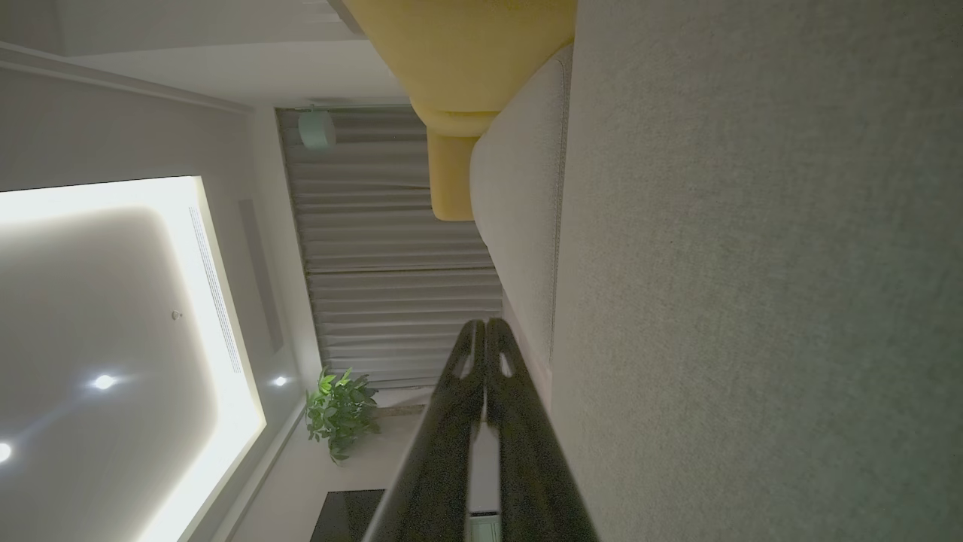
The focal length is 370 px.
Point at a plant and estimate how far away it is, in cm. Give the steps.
Location: (340, 411)
Endpoints: (306, 419), (373, 411)
Size in the image = √((373 - 306)² + (419 - 411)²) = 67 px
Actual size ≈ 61.8 cm
Depth = focal length × actual size / size in the image = 370 × 61.8 / 67 = 341.3 cm
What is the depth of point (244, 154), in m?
3.301
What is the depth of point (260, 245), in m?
3.505
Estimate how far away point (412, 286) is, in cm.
404.0
